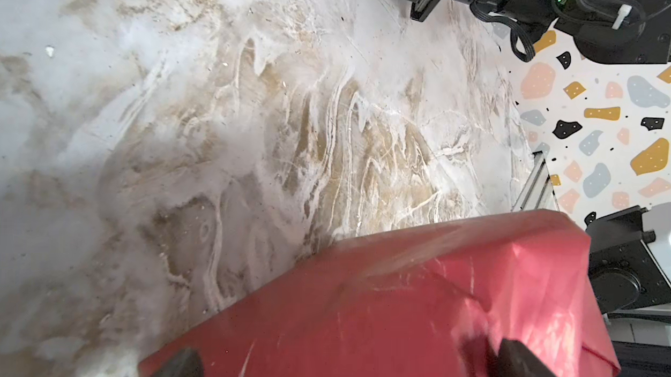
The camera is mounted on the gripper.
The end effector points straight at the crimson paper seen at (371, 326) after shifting 0.006 metres to the right and 0.012 metres up.
